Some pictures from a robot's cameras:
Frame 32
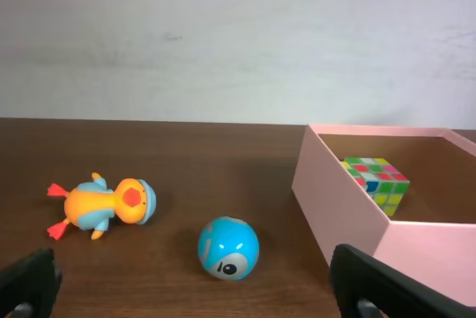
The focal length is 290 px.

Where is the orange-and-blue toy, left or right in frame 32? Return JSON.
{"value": "left"}
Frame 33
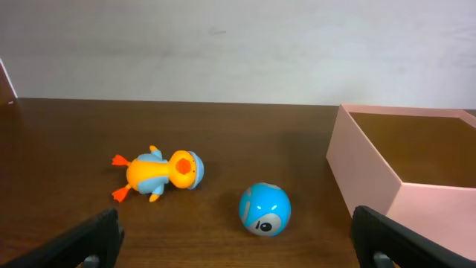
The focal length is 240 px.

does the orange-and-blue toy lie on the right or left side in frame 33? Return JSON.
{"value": "left"}
